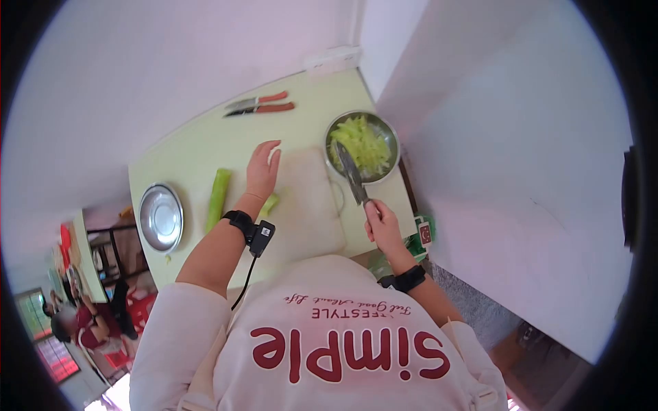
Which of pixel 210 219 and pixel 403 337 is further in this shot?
pixel 210 219

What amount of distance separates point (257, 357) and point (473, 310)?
1621 millimetres

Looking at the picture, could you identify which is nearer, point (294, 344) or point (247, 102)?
point (294, 344)

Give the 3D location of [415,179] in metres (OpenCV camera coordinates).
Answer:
(0.522, -0.103, 1.035)

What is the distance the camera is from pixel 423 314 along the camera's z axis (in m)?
0.224

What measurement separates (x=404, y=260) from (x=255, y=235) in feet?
0.944

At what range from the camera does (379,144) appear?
0.548 metres

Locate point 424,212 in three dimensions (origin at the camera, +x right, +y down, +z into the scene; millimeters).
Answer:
(573, 75, 1021)

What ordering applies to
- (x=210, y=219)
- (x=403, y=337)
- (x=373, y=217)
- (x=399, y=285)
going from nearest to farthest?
1. (x=403, y=337)
2. (x=399, y=285)
3. (x=373, y=217)
4. (x=210, y=219)

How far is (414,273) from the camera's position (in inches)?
13.75

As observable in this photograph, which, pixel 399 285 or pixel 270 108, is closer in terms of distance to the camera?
pixel 399 285

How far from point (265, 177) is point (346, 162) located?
17.9cm

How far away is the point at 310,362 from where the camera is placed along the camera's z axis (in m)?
0.150

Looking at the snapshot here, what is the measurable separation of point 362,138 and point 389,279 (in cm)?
36.3

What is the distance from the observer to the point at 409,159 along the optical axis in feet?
3.470

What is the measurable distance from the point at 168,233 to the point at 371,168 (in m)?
0.705

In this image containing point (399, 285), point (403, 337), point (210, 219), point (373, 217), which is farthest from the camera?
point (210, 219)

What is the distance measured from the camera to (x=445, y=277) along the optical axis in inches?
41.97

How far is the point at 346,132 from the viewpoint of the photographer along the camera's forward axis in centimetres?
53.7

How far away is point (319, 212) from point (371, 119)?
1.013ft

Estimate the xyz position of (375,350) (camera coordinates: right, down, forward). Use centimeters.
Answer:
(6.2, 16.0, 17.3)

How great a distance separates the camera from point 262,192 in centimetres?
41.6

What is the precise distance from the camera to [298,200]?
22.17 inches
